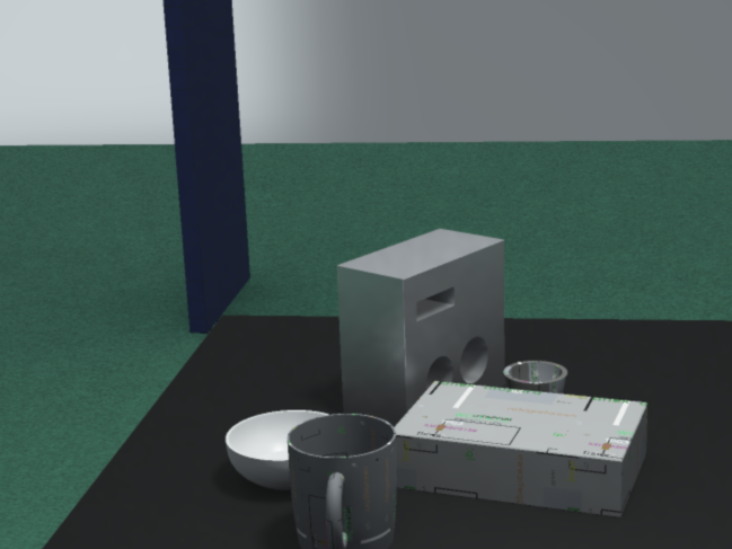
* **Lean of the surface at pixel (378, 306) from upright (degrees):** 0
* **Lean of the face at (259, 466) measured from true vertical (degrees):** 5
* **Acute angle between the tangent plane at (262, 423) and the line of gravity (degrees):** 5
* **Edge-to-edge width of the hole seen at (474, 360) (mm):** 41
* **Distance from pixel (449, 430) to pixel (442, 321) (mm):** 133
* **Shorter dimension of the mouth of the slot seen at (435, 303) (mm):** 16
